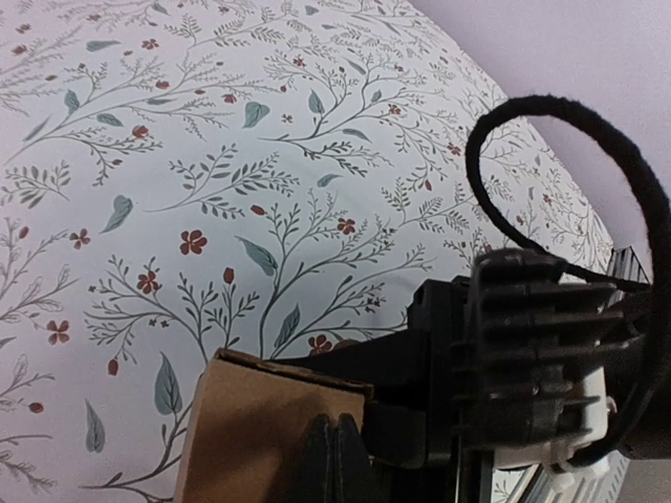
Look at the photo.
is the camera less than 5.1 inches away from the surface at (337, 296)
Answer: No
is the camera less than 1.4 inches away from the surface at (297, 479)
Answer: No
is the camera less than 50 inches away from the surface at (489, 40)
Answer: Yes
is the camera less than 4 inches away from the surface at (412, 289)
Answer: No
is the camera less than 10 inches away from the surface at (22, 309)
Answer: Yes
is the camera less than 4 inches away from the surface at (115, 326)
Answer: No
